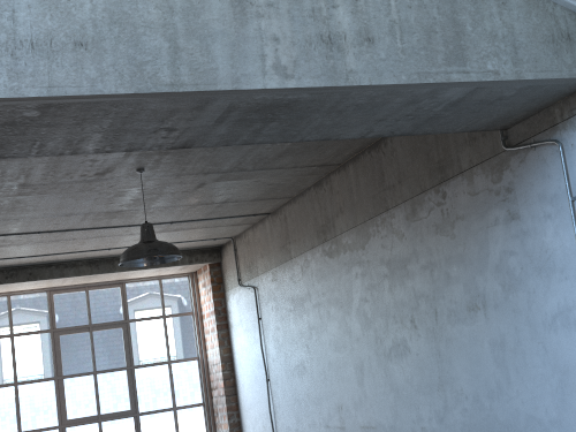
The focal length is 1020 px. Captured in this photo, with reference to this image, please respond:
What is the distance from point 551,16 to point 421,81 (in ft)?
3.10

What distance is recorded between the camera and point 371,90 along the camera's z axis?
5205mm

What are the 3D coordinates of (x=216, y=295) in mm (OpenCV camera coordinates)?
(-916, 1014, 13282)

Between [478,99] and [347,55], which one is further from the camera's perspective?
[478,99]

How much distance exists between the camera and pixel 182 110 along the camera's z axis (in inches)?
200

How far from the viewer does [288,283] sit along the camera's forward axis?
10.9m

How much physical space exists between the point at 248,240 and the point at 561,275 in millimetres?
6360

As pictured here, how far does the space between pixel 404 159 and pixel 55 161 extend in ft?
8.76

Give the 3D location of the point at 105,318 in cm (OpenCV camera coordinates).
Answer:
(-236, 132, 1358)

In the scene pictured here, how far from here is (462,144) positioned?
282 inches

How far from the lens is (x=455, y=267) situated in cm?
741

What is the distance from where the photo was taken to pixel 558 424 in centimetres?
634

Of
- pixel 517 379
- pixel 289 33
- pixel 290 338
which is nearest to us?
pixel 289 33

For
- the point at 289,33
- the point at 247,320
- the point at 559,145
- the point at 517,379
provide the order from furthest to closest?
1. the point at 247,320
2. the point at 517,379
3. the point at 559,145
4. the point at 289,33

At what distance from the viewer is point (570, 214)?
19.5 feet

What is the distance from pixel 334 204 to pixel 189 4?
4809mm

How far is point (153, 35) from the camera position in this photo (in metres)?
4.79

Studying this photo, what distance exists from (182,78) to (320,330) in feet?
18.6

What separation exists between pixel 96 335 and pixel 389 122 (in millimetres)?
8408

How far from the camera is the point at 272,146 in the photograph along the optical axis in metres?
8.21

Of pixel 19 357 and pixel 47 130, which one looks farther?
pixel 19 357

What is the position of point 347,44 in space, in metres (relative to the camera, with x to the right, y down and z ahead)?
(0.30, -0.87, 5.11)
